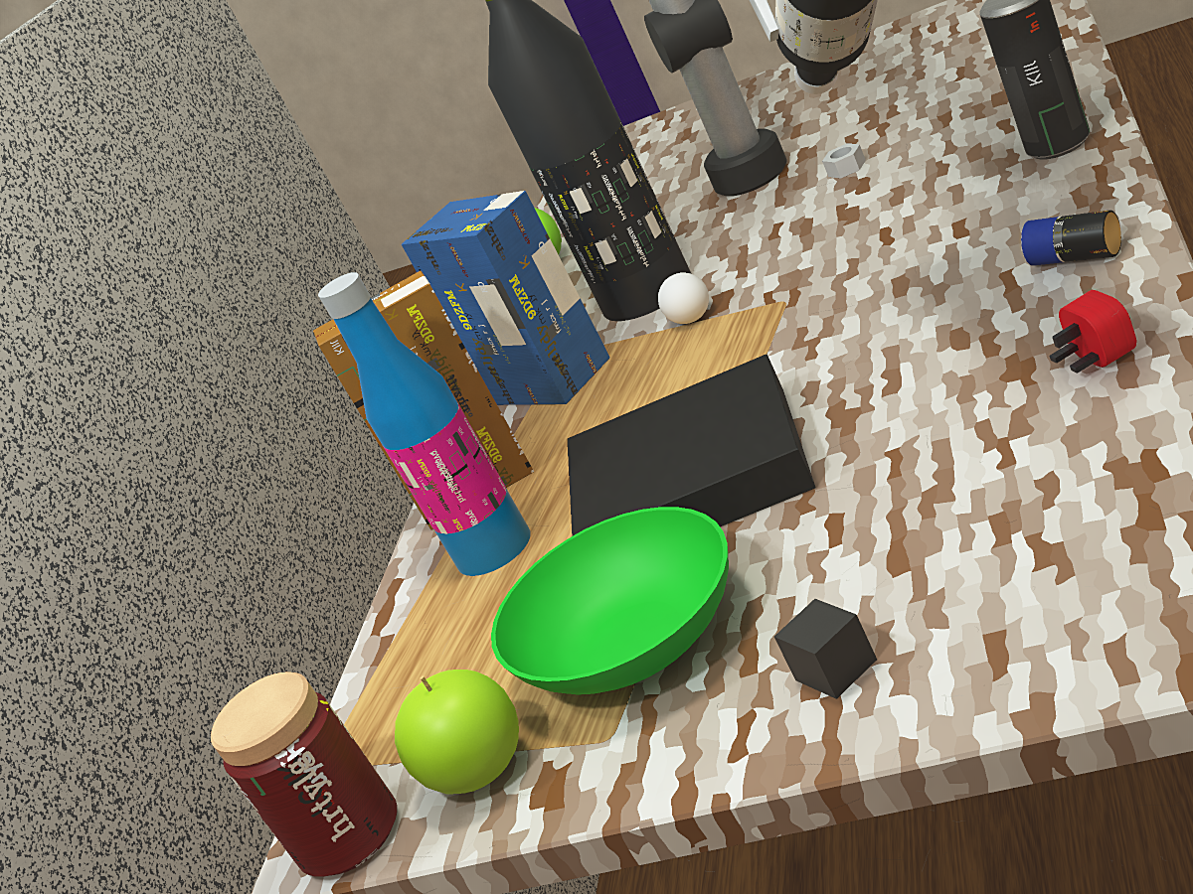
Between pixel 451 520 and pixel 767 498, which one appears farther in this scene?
pixel 451 520

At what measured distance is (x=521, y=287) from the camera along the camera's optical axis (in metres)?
1.225

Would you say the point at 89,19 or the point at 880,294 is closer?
the point at 880,294

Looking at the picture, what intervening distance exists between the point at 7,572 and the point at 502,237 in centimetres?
47.6

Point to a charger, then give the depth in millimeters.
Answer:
(1094, 331), 952 millimeters

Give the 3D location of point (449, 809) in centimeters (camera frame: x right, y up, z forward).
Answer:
(-8.5, -21.1, 89.0)

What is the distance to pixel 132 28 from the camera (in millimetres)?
1614

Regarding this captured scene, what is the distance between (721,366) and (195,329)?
62.4 cm

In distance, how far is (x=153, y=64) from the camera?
1631 millimetres

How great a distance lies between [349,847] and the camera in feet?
2.855

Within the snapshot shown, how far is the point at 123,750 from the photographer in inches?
50.49

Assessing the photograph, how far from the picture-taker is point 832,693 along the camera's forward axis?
0.823m

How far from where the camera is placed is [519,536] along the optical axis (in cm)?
109.7

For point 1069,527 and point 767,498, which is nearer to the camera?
point 1069,527

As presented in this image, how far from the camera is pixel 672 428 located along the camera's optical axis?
1.079m

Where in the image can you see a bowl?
(613,602)

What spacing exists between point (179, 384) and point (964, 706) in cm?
96.3

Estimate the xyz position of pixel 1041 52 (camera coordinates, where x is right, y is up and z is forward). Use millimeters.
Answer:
(349, 310, 1200)

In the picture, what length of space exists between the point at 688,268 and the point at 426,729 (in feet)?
2.055
